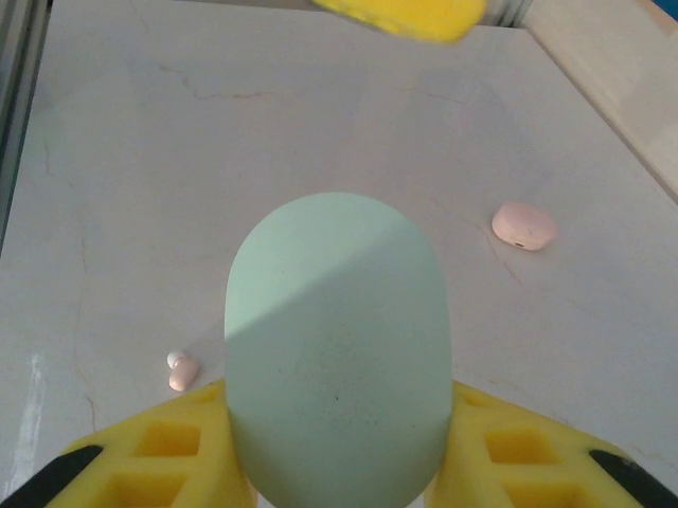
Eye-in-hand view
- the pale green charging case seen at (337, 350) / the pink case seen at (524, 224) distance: 14.8 inches
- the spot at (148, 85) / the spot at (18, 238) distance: 8.4 inches
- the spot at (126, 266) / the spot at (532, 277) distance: 14.1 inches
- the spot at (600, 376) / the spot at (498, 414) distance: 13.5 inches
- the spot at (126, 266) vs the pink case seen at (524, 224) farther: The pink case seen at (524, 224)
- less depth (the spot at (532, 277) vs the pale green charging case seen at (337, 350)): The pale green charging case seen at (337, 350)
